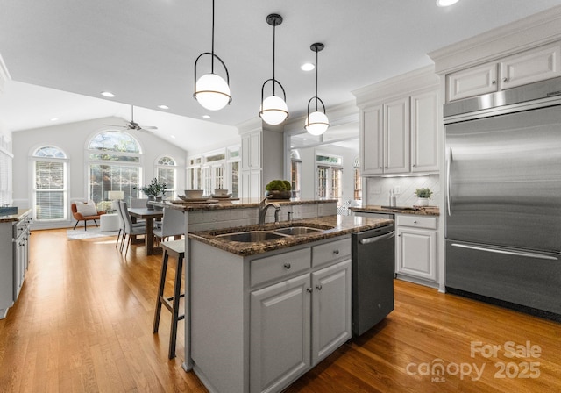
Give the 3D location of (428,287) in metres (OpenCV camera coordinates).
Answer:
(1.75, 1.07, 3.17)

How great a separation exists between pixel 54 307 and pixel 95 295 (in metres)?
0.38

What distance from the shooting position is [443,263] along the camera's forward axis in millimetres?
2980

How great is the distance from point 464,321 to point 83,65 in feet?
16.1

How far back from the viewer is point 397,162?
3617 mm

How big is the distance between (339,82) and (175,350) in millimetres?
3599

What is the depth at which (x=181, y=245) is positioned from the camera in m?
2.13

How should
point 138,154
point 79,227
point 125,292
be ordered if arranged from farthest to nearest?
1. point 138,154
2. point 79,227
3. point 125,292

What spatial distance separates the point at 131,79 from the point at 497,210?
4598 mm

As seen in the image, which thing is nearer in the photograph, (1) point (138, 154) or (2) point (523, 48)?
(2) point (523, 48)

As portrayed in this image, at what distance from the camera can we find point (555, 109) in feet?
7.50

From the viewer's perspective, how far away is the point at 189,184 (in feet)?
35.3

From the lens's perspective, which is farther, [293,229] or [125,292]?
[125,292]

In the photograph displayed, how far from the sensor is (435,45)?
2.77 meters

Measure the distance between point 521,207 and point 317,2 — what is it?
2.54m

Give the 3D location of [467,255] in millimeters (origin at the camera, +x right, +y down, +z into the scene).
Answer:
(1944, 615, 2789)

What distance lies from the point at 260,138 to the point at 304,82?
2037 mm

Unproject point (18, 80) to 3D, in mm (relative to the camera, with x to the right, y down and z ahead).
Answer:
(-3503, -1555, 3594)

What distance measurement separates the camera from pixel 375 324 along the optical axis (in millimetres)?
2164

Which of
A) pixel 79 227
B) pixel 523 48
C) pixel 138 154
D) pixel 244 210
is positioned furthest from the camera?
pixel 138 154

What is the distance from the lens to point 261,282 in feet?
4.50

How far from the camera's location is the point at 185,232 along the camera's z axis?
1.80m
